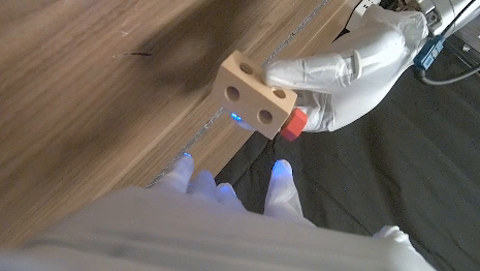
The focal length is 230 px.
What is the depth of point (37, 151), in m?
0.18
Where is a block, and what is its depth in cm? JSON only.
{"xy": [257, 95], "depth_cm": 19.0}
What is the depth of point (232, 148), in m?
0.61
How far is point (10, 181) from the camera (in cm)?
17.9
